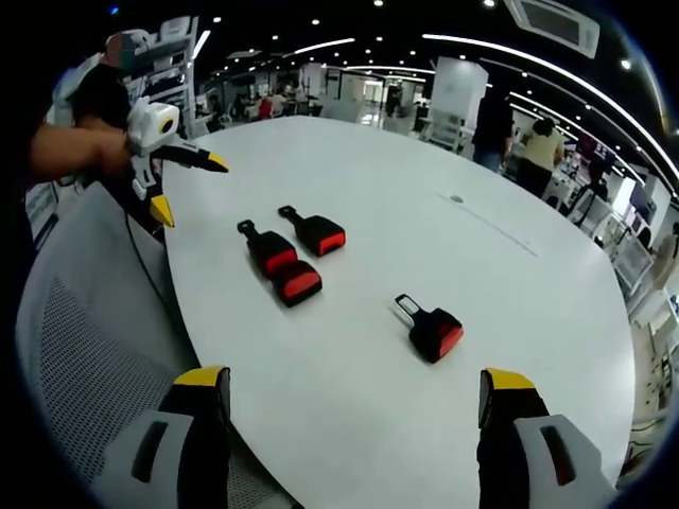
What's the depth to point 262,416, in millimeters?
166
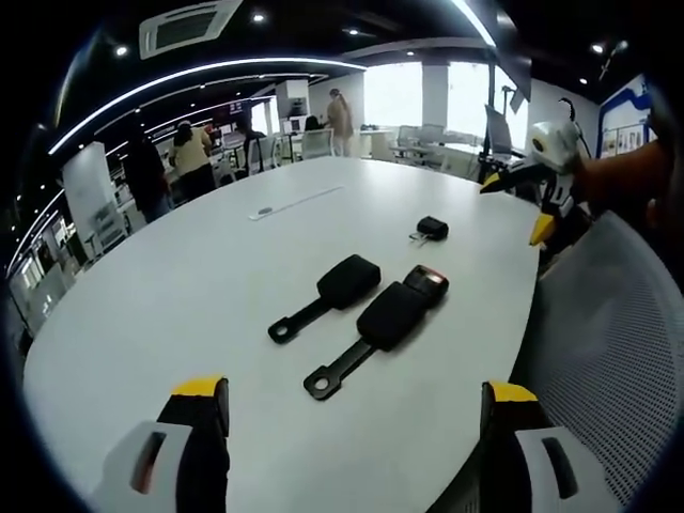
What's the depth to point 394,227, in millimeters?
433
